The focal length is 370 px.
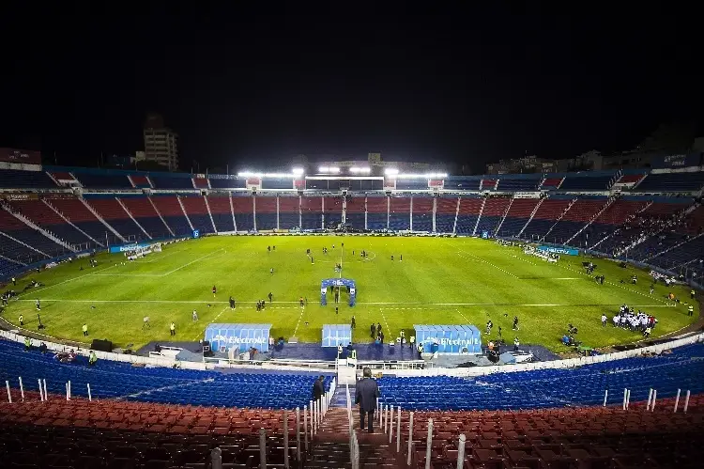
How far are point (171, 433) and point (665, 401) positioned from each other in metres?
15.8

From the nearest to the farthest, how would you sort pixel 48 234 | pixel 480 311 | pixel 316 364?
pixel 316 364, pixel 480 311, pixel 48 234

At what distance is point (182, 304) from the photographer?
32312mm

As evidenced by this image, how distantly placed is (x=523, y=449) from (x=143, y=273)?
4529 cm

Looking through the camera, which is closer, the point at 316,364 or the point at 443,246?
the point at 316,364

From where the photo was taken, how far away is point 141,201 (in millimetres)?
72500

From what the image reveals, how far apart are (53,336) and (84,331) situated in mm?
2510

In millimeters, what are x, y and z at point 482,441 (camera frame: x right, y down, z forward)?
(2476, 3906, 6984)

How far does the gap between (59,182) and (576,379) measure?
3058 inches

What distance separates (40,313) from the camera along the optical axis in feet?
97.8

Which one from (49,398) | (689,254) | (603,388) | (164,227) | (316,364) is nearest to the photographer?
(49,398)

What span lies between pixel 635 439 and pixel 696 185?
2611 inches

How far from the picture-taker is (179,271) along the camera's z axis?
44.0 m

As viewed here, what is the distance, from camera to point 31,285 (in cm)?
3678

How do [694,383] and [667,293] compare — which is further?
[667,293]

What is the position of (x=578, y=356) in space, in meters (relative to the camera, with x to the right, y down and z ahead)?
(13.98, 7.53, 22.78)

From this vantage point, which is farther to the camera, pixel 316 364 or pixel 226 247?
pixel 226 247

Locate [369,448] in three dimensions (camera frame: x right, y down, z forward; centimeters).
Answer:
(35, 437, 754)

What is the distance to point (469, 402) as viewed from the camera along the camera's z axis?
577 inches

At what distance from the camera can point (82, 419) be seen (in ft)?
31.1

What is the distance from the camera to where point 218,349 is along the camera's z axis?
23766mm

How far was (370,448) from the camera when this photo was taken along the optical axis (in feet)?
24.7

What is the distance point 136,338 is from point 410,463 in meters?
24.9
